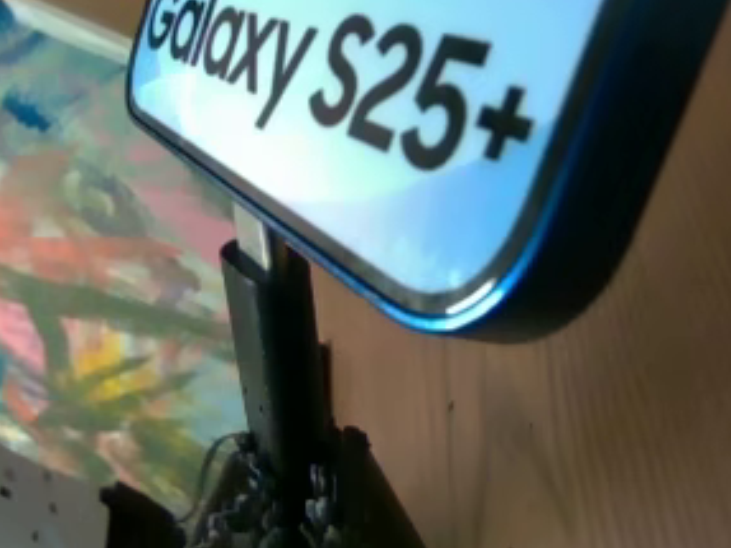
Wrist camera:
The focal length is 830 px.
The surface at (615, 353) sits 15.3 inches from the camera.
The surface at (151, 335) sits 49.7 inches from the camera.
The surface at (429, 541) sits 18.2 inches from the camera.
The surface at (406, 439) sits 20.1 inches from the camera.
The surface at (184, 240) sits 43.6 inches from the camera.
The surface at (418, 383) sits 20.4 inches from the camera.
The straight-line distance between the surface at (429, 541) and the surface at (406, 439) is 2.6 inches.
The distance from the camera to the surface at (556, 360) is 16.5 inches.
